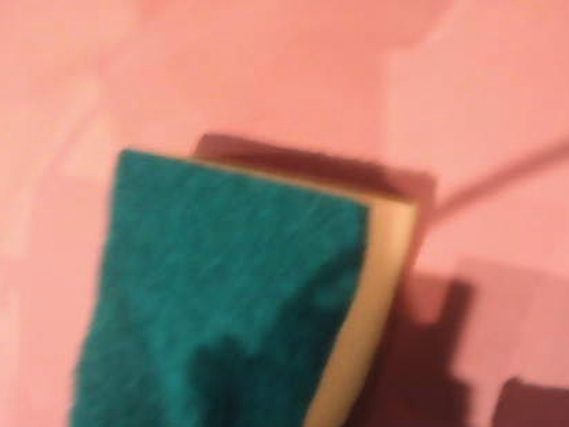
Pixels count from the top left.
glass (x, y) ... no glass in this image
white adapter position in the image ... not visible
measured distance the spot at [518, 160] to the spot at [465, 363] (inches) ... 1.8
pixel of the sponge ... [211, 368]
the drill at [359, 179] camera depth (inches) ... not visible
